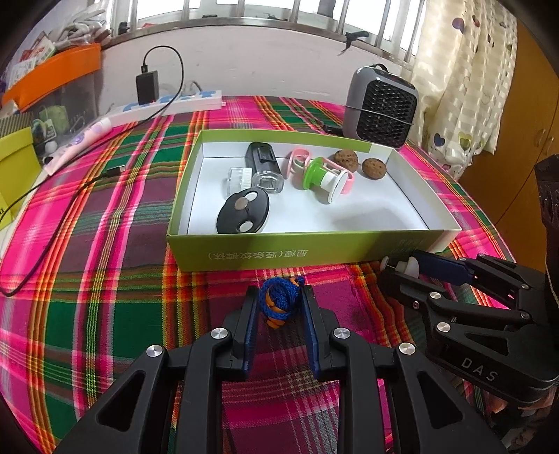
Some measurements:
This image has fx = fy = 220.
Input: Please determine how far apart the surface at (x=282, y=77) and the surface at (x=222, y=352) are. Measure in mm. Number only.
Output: 612
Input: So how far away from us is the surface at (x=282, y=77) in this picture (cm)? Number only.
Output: 46
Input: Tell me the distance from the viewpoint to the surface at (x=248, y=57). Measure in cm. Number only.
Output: 40
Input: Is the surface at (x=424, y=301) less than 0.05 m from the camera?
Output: No
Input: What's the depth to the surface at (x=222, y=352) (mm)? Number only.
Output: 72
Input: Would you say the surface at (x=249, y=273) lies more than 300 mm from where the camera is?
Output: No
